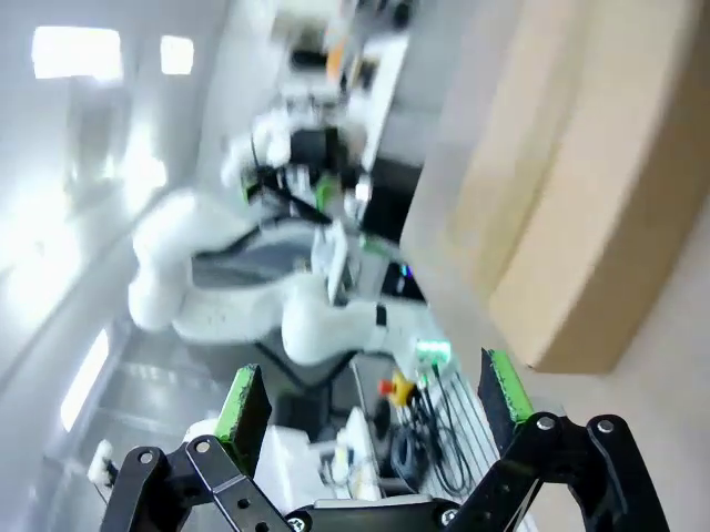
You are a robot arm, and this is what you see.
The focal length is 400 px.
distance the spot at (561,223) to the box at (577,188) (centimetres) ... 3.1
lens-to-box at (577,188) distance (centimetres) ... 28.3
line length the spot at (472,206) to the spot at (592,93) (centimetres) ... 20.3
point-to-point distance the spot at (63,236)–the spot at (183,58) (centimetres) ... 218.7
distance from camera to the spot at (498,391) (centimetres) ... 11.6
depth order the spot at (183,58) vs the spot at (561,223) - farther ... spot at (183,58)
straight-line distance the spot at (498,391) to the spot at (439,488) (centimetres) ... 84.4
